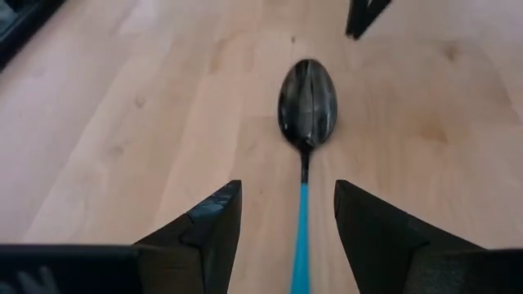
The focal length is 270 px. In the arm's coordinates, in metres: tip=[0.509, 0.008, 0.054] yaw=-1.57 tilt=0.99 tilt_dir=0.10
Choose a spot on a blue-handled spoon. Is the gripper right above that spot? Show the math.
Blue-handled spoon: at (306, 114)
Going straight down, the gripper lands at: (295, 236)
Gap right in the picture ~ 0.014 m
Gap up in the picture ~ 0.076 m
Picture right, in the arm's axes = (cos(yaw), sin(yaw)) = (cos(-1.57), sin(-1.57)) = (0.001, -1.000)
Picture up, in the arm's axes = (-sin(yaw), cos(yaw)) = (1.000, 0.001)
Move = gap right * picture right + gap up * picture up = 0.014 * (0.001, -1.000) + 0.076 * (1.000, 0.001) = (0.076, -0.014) m
New position = tip + move = (0.509, 0.008) + (0.076, -0.014) = (0.585, -0.006) m
Length of the move = sqrt(0.076**2 + (-0.014)**2) = 0.077 m
Lined up (within 0.02 m)? 0.077 >= 0.02, so no
